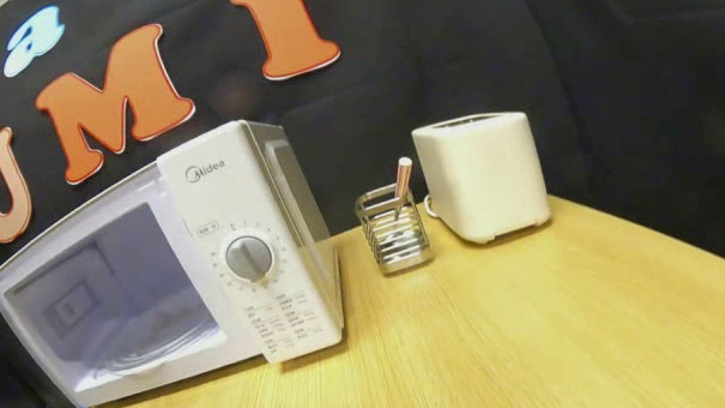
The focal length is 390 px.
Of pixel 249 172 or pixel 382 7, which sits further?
pixel 382 7

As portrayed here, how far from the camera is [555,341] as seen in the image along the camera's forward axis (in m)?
0.244

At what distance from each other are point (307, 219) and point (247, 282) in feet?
0.359

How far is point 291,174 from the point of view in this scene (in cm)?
41.2

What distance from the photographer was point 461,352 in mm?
276

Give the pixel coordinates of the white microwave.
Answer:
[252,257]

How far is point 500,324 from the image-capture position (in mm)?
293

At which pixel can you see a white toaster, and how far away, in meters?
(478, 173), 0.415 meters

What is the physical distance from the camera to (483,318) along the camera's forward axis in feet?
1.023

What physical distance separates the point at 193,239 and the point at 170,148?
1.676 ft

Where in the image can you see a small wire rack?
[394, 231]

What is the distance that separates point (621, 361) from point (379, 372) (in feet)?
0.645

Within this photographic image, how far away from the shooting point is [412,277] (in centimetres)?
44.7

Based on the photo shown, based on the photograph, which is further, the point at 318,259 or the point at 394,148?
the point at 394,148

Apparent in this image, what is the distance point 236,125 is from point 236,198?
67mm

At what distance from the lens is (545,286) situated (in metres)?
0.324

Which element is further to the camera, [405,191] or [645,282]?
[405,191]

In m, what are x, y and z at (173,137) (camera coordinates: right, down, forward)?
(-0.382, -0.175, 0.707)

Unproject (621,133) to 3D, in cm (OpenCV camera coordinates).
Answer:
(51.0, -19.6, 63.4)

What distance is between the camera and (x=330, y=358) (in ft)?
1.103
